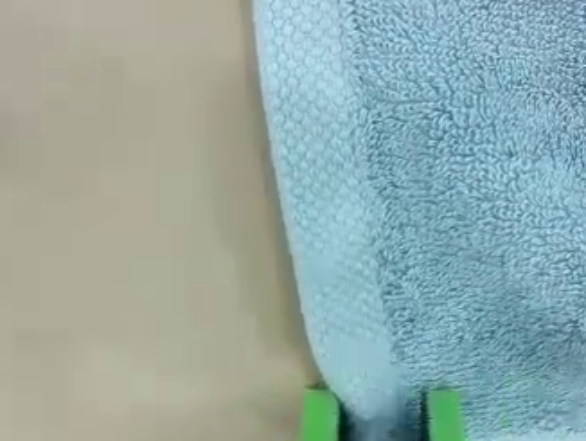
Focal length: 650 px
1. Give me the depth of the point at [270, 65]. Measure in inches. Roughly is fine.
around 5 inches
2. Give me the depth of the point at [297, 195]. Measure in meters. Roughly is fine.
around 0.14 meters
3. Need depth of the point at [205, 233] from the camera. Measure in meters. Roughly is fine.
around 0.14 meters
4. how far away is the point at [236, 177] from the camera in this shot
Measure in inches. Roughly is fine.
around 5 inches
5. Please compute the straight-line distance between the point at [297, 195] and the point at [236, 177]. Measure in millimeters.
around 13 millimeters
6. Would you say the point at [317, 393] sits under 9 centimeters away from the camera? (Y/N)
N
